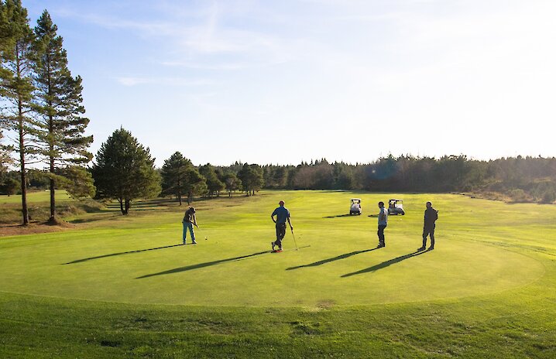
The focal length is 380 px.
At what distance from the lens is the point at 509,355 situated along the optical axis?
714 cm

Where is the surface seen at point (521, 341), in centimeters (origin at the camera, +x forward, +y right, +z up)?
(763, 490, -326)

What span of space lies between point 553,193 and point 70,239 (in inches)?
2708

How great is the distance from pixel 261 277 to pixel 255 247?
549cm

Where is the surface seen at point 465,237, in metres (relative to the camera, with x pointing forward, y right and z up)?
(22.09, 10.93, -3.40)

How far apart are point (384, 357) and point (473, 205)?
5689 cm

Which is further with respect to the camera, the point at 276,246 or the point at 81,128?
the point at 81,128

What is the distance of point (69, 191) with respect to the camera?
40.7 m

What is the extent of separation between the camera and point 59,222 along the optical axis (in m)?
39.2

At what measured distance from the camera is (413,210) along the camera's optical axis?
54344mm

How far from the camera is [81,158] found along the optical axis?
1654 inches

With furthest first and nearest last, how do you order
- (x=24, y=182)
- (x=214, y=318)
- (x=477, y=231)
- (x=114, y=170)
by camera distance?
(x=114, y=170), (x=24, y=182), (x=477, y=231), (x=214, y=318)

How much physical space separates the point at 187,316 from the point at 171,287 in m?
2.30

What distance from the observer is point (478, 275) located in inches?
469

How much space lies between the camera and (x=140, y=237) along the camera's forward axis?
2161 centimetres

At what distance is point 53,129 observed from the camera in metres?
42.0

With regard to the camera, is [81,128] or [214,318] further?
[81,128]

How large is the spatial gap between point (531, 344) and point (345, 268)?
6065mm

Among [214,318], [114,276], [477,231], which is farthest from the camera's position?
[477,231]

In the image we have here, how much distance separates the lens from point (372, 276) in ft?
38.6

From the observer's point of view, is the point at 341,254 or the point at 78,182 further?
the point at 78,182

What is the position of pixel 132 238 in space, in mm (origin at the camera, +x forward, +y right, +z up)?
(21078, -8105, -3289)

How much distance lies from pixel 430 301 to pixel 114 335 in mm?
7399
